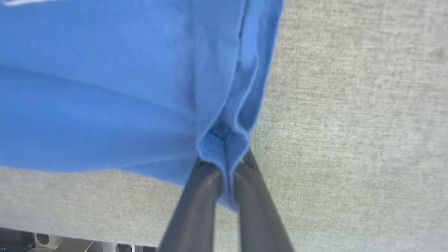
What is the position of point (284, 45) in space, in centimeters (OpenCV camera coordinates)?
(2.3, -3.0, 8.4)

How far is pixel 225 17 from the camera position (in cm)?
7.5

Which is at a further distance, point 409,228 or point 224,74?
point 409,228

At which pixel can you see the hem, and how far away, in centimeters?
(221, 142), 9.1 centimeters

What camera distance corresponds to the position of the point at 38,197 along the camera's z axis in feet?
0.365

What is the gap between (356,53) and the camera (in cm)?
8.4

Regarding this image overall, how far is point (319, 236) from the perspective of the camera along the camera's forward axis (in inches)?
4.30

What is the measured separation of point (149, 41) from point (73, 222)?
100 mm

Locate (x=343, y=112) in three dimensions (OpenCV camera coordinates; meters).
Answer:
(0.047, -0.005, 0.090)

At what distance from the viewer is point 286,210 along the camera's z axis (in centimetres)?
10.6

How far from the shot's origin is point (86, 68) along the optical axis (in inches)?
3.28

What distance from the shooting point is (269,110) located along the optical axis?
0.300 ft

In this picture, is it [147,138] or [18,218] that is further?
[18,218]

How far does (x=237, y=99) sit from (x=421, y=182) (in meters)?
0.087

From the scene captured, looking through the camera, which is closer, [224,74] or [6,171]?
[224,74]

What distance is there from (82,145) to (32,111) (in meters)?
0.024

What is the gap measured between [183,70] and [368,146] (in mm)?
80

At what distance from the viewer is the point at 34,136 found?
95 millimetres
